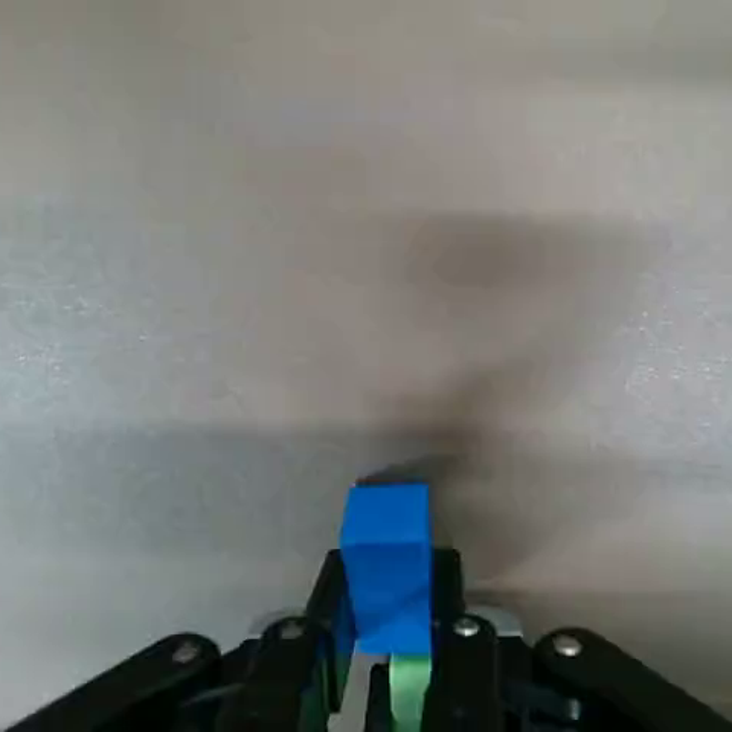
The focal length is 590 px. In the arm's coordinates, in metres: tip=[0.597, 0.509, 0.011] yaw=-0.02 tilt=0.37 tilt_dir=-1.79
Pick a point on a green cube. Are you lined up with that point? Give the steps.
Green cube: at (406, 687)
Spot straight below the gripper: (398, 575)
Error right in the picture ≈ 0.005 m
Error up in the picture ≈ -0.010 m
Picture right, in the arm's axes = (cos(yaw), sin(yaw)) = (cos(-0.02), sin(-0.02)) = (1.000, -0.020)
Picture up, in the arm's axes = (-sin(yaw), cos(yaw)) = (0.020, 1.000)
Move = error right × picture right + error up × picture up = 0.005 × (1.000, -0.020) + (-0.010) × (0.020, 1.000) = (0.005, -0.010) m
Goal = tip + move = (0.597, 0.509) + (0.005, -0.010) = (0.602, 0.499) m
Length of the move = √(0.005² + (-0.010)²) = 0.011 m
Lined up (within 0.02 m)? 0.011 < 0.02, so yes
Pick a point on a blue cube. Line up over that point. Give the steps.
Blue cube: at (388, 557)
Spot straight below the gripper: (398, 575)
Error right in the picture ≈ 0.002 m
Error up in the picture ≈ 0.029 m
Picture right, in the arm's axes = (cos(yaw), sin(yaw)) = (cos(-0.02), sin(-0.02)) = (1.000, -0.020)
Picture up, in the arm's axes = (-sin(yaw), cos(yaw)) = (0.020, 1.000)
Move = error right × picture right + error up × picture up = 0.002 × (1.000, -0.020) + 0.029 × (0.020, 1.000) = (0.003, 0.029) m
Goal = tip + move = (0.597, 0.509) + (0.003, 0.029) = (0.600, 0.538) m
Length of the move = √(0.003² + 0.029²) = 0.029 m
Lined up before moving (within 0.02 m)? 0.029 ≥ 0.02, so no
